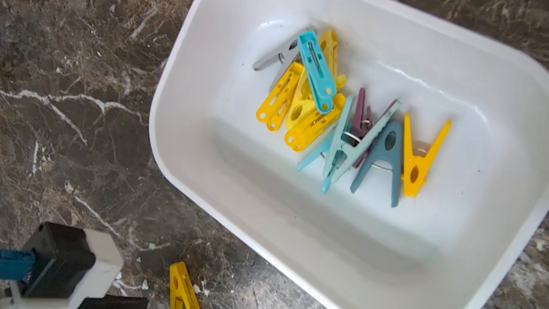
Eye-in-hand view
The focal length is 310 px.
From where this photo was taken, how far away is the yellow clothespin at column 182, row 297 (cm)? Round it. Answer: Around 29 centimetres.
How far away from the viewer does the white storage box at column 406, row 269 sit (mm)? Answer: Somewhere near 224 millimetres.
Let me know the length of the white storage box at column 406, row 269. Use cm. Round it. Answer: It measures roughly 24 centimetres.
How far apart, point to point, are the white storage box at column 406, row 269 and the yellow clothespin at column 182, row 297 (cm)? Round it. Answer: Around 20 centimetres.
